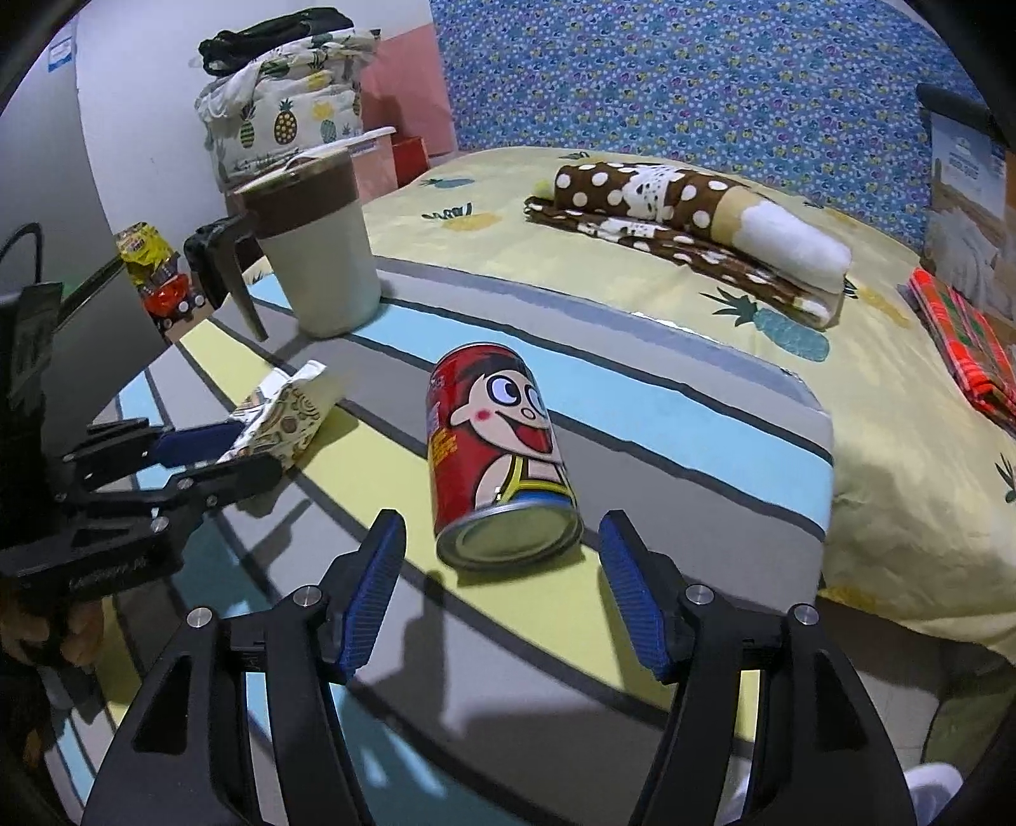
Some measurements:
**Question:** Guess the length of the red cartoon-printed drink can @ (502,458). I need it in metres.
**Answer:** It's 0.095 metres long.

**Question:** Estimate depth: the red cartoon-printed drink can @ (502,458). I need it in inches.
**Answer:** Depth: 4.8 inches.

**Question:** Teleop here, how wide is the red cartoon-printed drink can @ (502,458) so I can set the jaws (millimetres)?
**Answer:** Best guess: 46 millimetres.

